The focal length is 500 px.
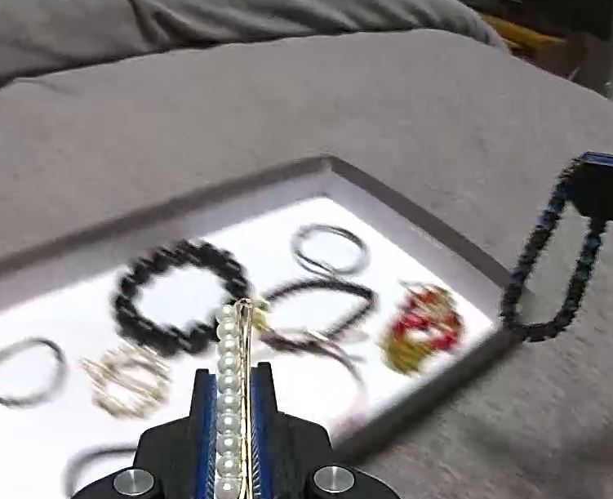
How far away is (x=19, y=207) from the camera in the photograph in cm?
35.3

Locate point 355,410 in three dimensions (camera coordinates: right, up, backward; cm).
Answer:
(2.5, -7.7, -23.4)

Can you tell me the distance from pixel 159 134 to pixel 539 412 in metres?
0.405

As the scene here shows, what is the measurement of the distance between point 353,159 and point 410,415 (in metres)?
0.277

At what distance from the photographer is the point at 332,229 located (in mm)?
351

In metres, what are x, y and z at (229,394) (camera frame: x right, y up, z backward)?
(-0.018, -0.035, -0.118)

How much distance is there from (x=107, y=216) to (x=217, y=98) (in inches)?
9.94

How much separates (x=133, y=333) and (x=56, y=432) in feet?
0.232

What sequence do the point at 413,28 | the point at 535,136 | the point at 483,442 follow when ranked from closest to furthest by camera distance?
the point at 483,442, the point at 535,136, the point at 413,28

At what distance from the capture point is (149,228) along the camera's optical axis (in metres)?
0.309

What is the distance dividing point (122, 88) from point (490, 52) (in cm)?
67.1

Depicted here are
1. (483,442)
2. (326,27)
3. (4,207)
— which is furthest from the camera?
(326,27)

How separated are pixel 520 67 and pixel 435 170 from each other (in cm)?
51.6

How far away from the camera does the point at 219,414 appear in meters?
0.114

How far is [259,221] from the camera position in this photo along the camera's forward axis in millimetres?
355

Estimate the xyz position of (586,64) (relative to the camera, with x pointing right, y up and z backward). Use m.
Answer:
(0.957, 0.611, -1.419)

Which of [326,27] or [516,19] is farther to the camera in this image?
[516,19]

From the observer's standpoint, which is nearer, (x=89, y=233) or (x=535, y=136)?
(x=89, y=233)

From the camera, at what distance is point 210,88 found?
0.575 meters

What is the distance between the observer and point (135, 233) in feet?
0.998

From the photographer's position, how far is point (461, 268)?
303mm

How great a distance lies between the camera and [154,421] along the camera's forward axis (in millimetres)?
220
